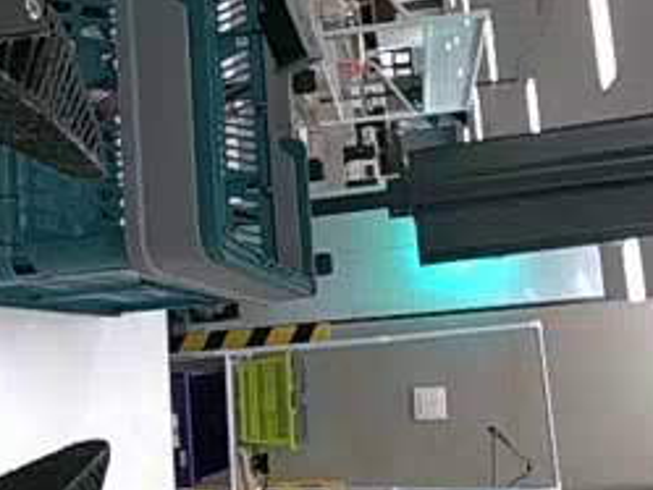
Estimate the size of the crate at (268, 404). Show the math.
True size ≈ 31.7 cm
Edge pixels: (264, 356), (270, 445)
Size in the image = sqrt((270 - 264)^2 + (445 - 356)^2) = 89 px
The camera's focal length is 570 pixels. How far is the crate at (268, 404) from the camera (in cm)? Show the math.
Distance = focal length * true size / size in the image = 570 * 31.7 / 89 = 203.0 cm
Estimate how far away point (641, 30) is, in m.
3.693
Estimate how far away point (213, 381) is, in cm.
216.9
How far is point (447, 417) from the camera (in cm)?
226.2
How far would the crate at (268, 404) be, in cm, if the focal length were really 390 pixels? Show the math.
Distance = focal length * true size / size in the image = 390 * 31.7 / 89 = 138.9 cm
